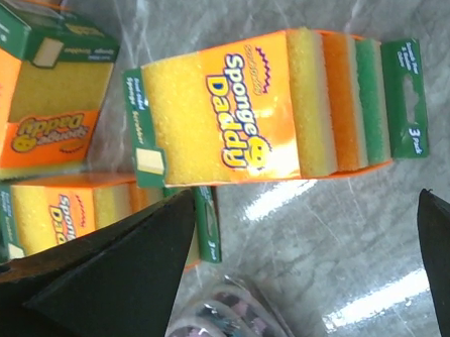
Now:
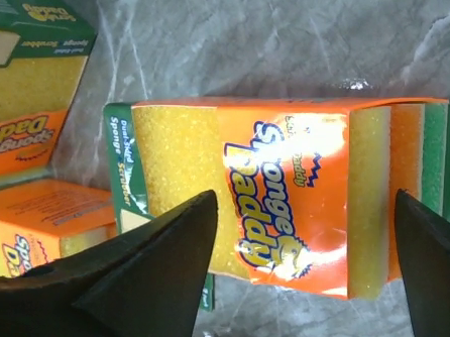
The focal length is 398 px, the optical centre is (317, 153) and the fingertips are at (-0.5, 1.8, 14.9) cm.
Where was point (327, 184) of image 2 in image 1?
[276, 88]
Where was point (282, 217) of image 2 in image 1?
[248, 123]
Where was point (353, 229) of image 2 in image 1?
[298, 119]
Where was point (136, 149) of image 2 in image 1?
[146, 99]
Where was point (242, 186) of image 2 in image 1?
[220, 105]
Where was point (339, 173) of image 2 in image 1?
[283, 77]
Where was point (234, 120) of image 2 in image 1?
[211, 58]
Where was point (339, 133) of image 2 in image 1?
[280, 48]
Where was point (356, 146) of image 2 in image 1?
[293, 56]
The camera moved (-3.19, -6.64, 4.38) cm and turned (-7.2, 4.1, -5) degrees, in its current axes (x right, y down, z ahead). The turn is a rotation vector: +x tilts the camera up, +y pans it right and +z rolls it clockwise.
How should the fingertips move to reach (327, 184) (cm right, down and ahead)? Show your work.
Same point in image 1: (276, 88)
Lens distortion: small
Without the rotation = (276, 88) rotated by (7.2, -4.1, 5) degrees = (254, 30)
Parallax in y = 30 - 184 = -154 px
Pixels from centre = 30 - 153 = -123 px
Depth = (focal length * move down - pixels from centre * move ahead) / parallax = (398 * (-6.64) - (-123) * 4.38) / (-154) = (-2642.72 - (-538.74)) / (-154) = -2103.98 / (-154) = 13.7 cm
Right of the camera = (x - centre x) * depth / focal length = (327 - 317) * 13.7 / 398 = 0.3 cm
Down from the camera = (y - centre y) * depth / focal length = (184 - 153) * 13.7 / 398 = 1.1 cm
From the fingertips = (right, down, depth) - fingertips = (0.3, 1.1, 13.7) - (-0.5, 1.8, 14.9) = (0.8, -0.7, -1.2) cm
Would the fingertips close on that exact spot? maybe
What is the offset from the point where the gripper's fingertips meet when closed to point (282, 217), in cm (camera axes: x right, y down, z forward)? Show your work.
Same point in image 1: (248, 123)
Lens distortion: small
Without the rotation = (248, 123) rotated by (7.2, -4.1, 5) degrees = (222, 64)
Parallax in y = 64 - 217 = -153 px
Pixels from centre = 64 - 153 = -89 px
Depth = (focal length * move down - pixels from centre * move ahead) / parallax = (398 * (-6.64) - (-89) * 4.38) / (-153) = (-2642.72 - (-389.82)) / (-153) = -2252.9 / (-153) = 14.7 cm
Right of the camera = (x - centre x) * depth / focal length = (282 - 317) * 14.7 / 398 = -1.3 cm
Down from the camera = (y - centre y) * depth / focal length = (217 - 153) * 14.7 / 398 = 2.4 cm
From the fingertips = (right, down, depth) - fingertips = (-1.3, 2.4, 14.7) - (-0.5, 1.8, 14.9) = (-0.8, 0.6, -0.2) cm
Would the fingertips close on that exact spot? yes
